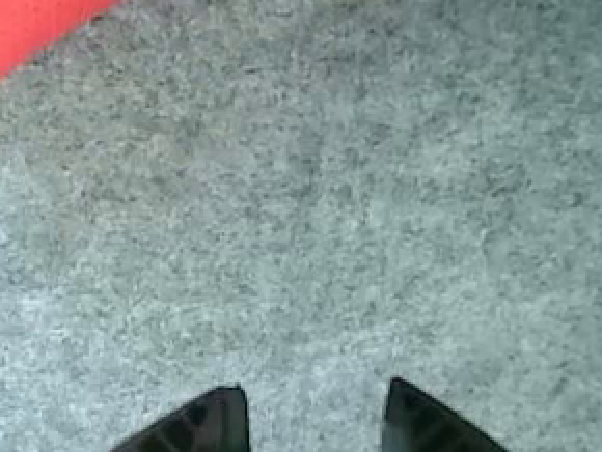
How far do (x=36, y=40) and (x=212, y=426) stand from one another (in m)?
0.068

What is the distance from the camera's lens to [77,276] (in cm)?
21.7

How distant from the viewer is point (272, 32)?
0.200 meters

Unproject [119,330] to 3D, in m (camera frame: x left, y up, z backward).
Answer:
(0.043, -0.025, -0.221)

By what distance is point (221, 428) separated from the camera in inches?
4.82

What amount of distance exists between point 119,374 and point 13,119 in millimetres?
65

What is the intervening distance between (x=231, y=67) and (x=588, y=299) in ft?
0.321

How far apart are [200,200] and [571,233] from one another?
0.085 metres

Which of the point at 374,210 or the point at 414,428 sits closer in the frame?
the point at 414,428

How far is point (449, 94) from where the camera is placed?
204 millimetres

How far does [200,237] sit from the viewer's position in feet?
0.701

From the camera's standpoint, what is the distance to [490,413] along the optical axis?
0.744ft

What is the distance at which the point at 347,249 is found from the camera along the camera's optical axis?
0.214m

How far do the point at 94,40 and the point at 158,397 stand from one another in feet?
0.280

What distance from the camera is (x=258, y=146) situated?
20.7cm

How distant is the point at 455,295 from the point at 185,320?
0.209ft

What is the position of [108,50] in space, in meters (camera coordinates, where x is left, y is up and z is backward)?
(0.041, 0.037, -0.202)

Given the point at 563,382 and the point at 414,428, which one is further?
the point at 563,382

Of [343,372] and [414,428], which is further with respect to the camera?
[343,372]

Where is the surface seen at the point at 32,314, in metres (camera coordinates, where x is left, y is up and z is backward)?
(0.063, -0.021, -0.219)

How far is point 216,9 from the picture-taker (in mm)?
199
